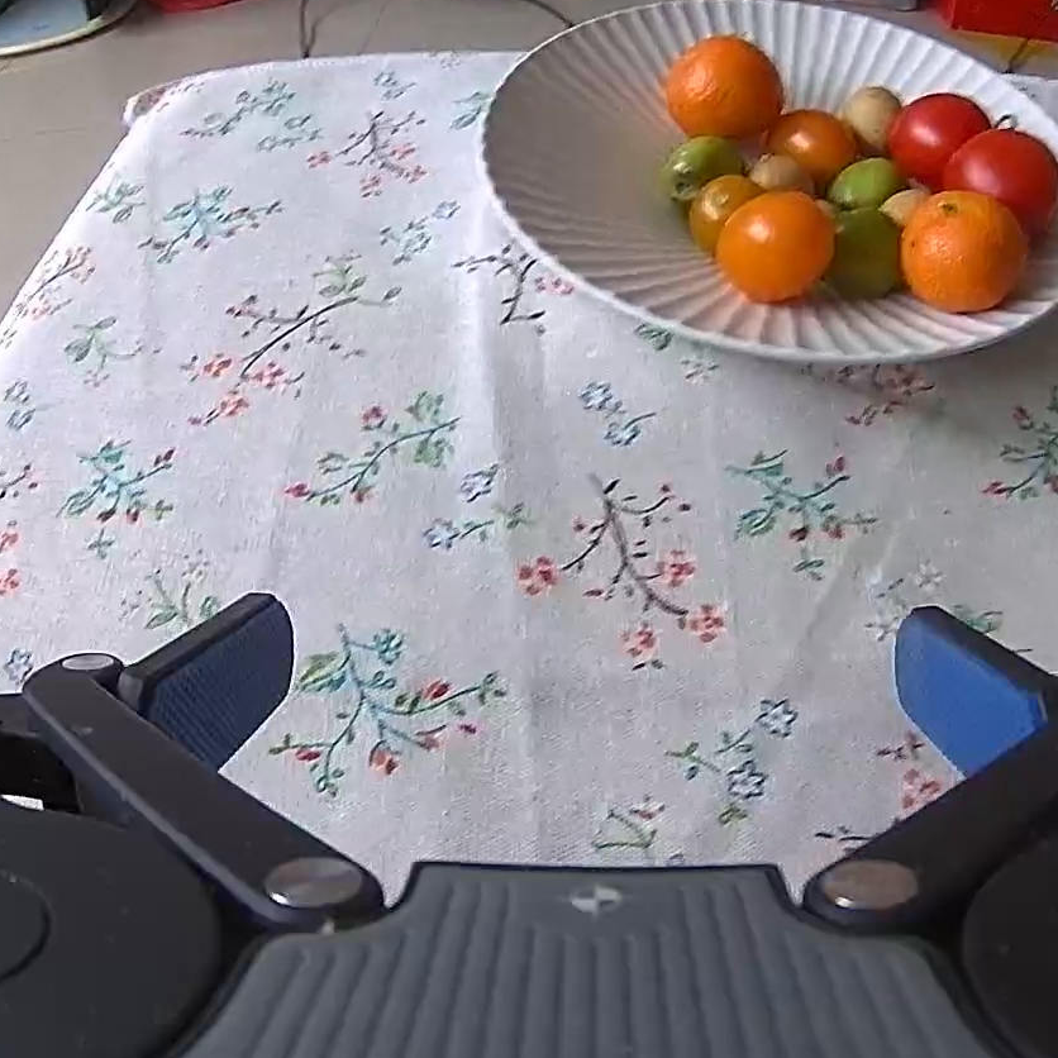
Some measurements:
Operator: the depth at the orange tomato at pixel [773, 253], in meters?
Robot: I'd say 0.258 meters.
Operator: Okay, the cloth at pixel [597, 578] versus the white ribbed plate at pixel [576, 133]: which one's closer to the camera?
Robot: That would be the cloth.
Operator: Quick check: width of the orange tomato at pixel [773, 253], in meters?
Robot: 0.034 meters or so.
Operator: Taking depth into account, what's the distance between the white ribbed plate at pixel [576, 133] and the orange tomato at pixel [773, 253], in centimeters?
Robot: approx 9.8 centimeters
